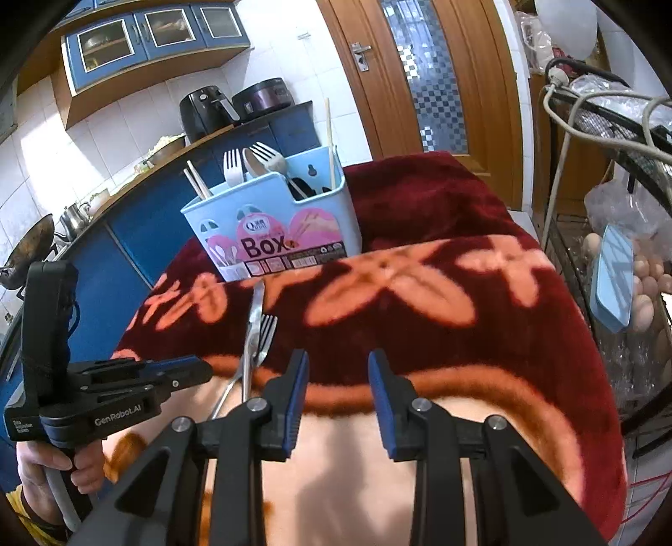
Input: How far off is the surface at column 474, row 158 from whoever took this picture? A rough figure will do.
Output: 110 centimeters.
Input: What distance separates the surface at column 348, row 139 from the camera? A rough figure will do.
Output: 132 centimeters.
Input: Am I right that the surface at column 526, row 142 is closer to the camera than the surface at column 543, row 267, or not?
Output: No.
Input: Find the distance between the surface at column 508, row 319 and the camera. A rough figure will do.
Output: 15 centimeters.
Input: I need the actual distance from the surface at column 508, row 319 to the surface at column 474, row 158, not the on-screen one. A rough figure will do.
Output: 134 centimeters.
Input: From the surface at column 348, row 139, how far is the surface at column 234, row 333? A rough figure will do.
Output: 144 centimeters.
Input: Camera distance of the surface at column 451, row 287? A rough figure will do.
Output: 19 centimeters.
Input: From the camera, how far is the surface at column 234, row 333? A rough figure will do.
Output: 23 centimeters.
